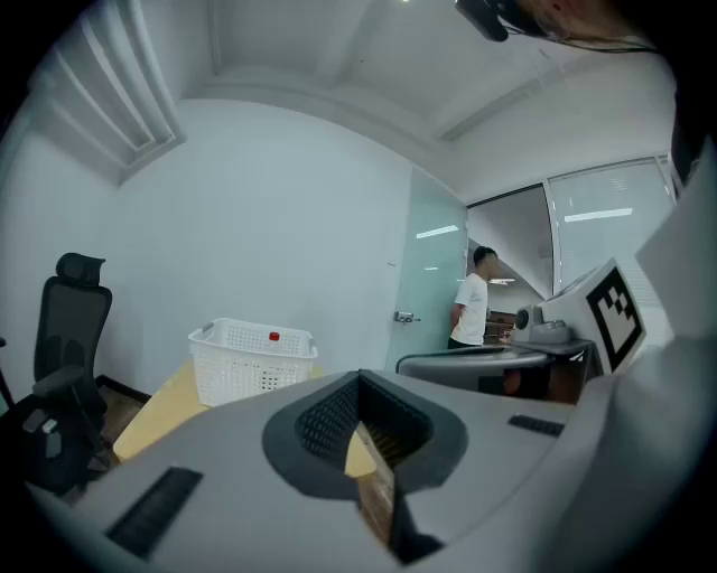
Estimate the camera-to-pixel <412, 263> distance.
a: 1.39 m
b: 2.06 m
a: 1.39 m
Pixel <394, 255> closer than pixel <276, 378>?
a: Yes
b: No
b: No
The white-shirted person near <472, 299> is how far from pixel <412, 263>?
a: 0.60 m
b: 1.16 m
a: 0.60 m
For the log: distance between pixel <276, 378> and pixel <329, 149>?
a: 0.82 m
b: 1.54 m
b: 1.54 m
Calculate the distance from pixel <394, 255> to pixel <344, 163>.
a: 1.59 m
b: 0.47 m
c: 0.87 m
c: 0.87 m
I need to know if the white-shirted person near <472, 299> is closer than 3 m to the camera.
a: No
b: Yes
b: Yes
